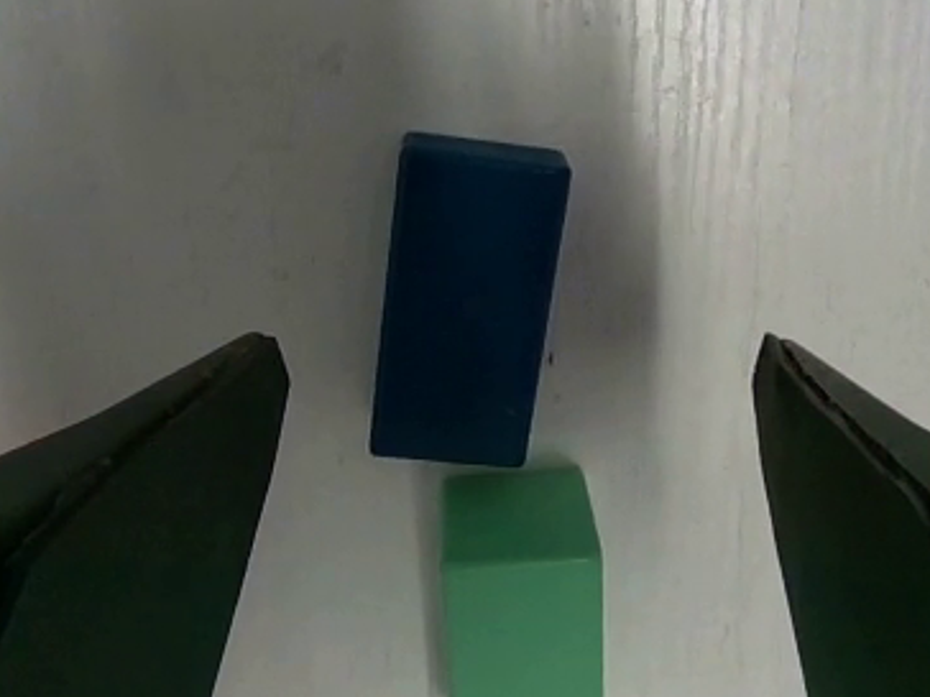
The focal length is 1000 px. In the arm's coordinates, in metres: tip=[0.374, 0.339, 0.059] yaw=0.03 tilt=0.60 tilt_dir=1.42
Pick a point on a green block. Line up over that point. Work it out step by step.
Green block: pixel (522, 573)
Spot straight below the gripper: (503, 291)
Offset right in the image: about 0.002 m
Offset up in the image: about -0.049 m
Image right, in the arm's axes = (cos(yaw), sin(yaw)) = (cos(0.03), sin(0.03)) = (1.000, 0.030)
Image up, in the arm's axes = (-sin(yaw), cos(yaw)) = (-0.030, 1.000)
Move = offset right * image right + offset up * image up = 0.002 * (1.000, 0.030) + (-0.049) * (-0.030, 1.000) = (0.003, -0.049) m
New position = tip + move = (0.374, 0.339) + (0.003, -0.049) = (0.377, 0.290) m
Length of the move = sqrt(0.003^2 + (-0.049)^2) = 0.049 m
Lined up already (within 0.02 m)? 0.049 >= 0.02, so no
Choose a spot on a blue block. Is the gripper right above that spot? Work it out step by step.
Blue block: pixel (476, 228)
Spot straight below the gripper: (503, 291)
Offset right in the image: about -0.005 m
Offset up in the image: about 0.012 m
Image right, in the arm's axes = (cos(yaw), sin(yaw)) = (cos(0.03), sin(0.03)) = (1.000, 0.030)
Image up, in the arm's axes = (-sin(yaw), cos(yaw)) = (-0.030, 1.000)
Move = offset right * image right + offset up * image up = -0.005 * (1.000, 0.030) + 0.012 * (-0.030, 1.000) = (-0.005, 0.012) m
New position = tip + move = (0.374, 0.339) + (-0.005, 0.012) = (0.369, 0.351) m
Length of the move = sqrt((-0.005)^2 + 0.012^2) = 0.013 m
Lined up (within 0.02 m)? 0.013 < 0.02, so yes
